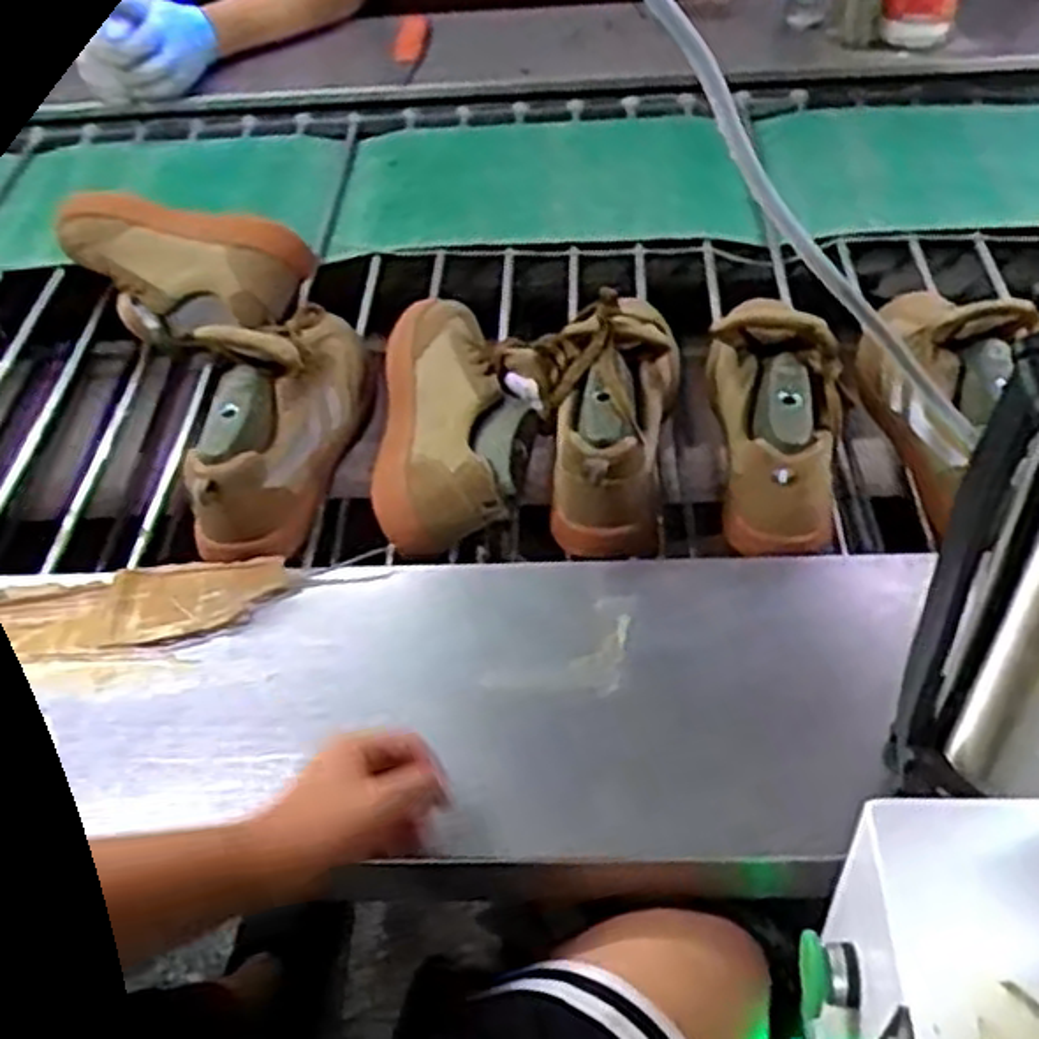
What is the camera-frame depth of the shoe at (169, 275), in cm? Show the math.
Edges: (54, 225), (314, 269)
Physical size across the view ~ 28.2 cm
Size in pixels = sqrt((314 - 54)**2 + (269 - 225)**2) = 264 px
Focal length ~ 1100 px
Depth = focal length * physical size / size in pixels = 1100 * 28.2 / 264 = 117.5 cm
